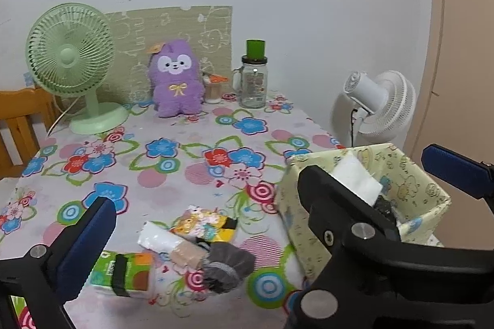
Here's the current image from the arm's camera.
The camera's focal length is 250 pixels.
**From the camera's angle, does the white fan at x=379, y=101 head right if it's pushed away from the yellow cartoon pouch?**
Yes.

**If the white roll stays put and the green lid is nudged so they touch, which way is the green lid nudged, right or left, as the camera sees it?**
Left.

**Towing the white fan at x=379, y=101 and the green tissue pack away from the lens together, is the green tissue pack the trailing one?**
Yes.

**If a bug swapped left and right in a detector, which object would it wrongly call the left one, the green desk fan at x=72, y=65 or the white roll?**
The white roll.

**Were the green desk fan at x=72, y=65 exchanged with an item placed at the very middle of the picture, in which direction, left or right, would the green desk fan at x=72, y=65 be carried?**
Right.

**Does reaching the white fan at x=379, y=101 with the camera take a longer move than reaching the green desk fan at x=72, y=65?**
Yes.

